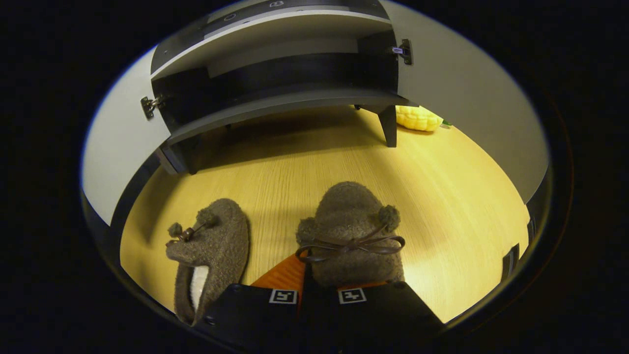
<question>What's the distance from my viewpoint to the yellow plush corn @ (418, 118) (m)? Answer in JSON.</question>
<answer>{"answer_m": 0.325}</answer>
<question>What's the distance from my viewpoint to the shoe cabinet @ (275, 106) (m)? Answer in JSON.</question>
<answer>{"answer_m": 0.199}</answer>
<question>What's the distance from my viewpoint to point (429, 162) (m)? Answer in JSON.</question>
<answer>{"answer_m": 0.262}</answer>
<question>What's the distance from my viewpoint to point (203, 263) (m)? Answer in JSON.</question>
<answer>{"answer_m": 0.100}</answer>
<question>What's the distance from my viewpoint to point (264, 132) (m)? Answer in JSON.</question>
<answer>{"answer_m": 0.413}</answer>
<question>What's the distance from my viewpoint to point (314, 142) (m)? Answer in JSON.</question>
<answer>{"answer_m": 0.344}</answer>
